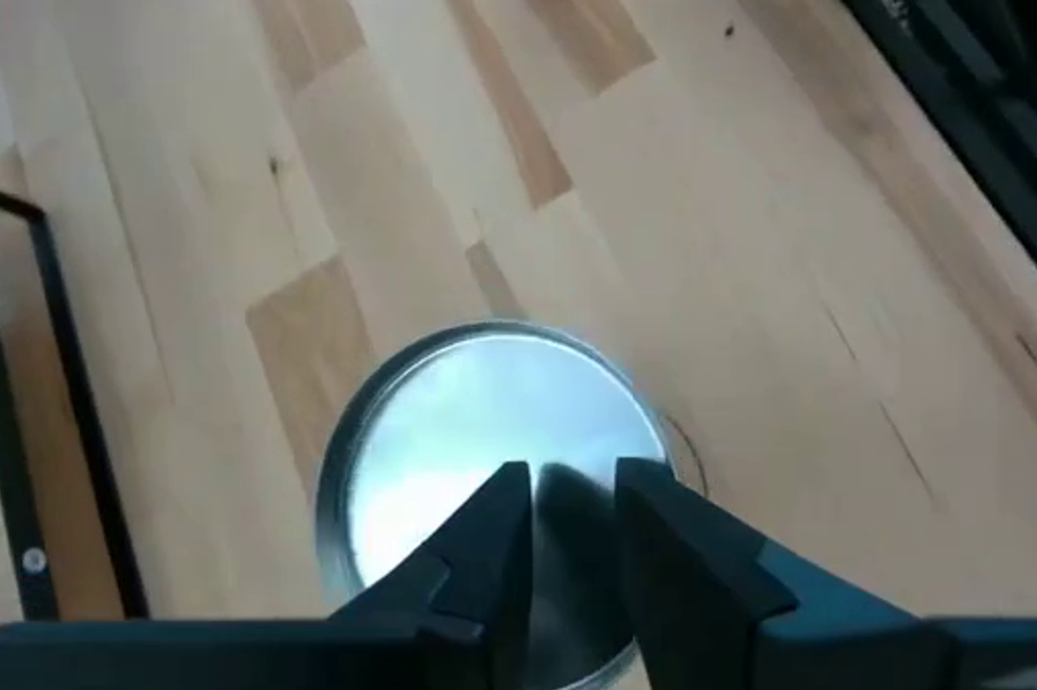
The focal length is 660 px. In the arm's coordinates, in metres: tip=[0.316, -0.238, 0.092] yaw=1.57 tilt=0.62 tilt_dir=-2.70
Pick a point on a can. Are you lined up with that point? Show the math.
Can: at (452, 439)
Spot straight below the gripper: (569, 489)
Error right in the image ≈ -0.021 m
Error up in the image ≈ 0.009 m
Image right, in the arm's axes = (cos(yaw), sin(yaw)) = (cos(1.57), sin(1.57)) = (0.001, 1.000)
Image up, in the arm's axes = (-sin(yaw), cos(yaw)) = (-1.000, 0.001)
Move = error right × image right + error up × image up = -0.021 × (0.001, 1.000) + 0.009 × (-1.000, 0.001) = (-0.009, -0.021) m
Target = tip + move = (0.316, -0.238) + (-0.009, -0.021) = (0.307, -0.259) m
Length of the move = √((-0.009)² + (-0.021)²) = 0.023 m
Lined up (within 0.02 m)? 0.023 ≥ 0.02, so no
